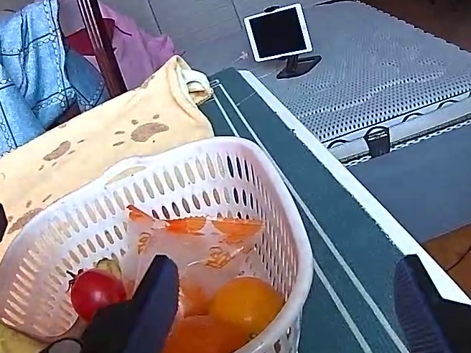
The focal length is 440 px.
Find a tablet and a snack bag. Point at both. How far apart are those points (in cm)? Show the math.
Tablet: at (281, 34), depth ≈ 148.7 cm
Snack bag: at (209, 239), depth ≈ 21.3 cm
Difference in the image plane ≈ 45.6 cm
Depth difference = 148.7 - 21.3 = 127.4 cm
Distance = sqrt(difference in the image plane^2 + depth difference^2) = sqrt(45.6^2 + 127.4^2) = 135.3 cm
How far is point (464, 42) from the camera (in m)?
2.420
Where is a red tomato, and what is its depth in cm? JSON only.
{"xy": [98, 291], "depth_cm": 20.2}
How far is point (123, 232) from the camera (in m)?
0.266
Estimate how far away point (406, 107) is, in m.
1.087
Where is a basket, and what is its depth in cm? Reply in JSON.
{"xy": [216, 171], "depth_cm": 26.2}
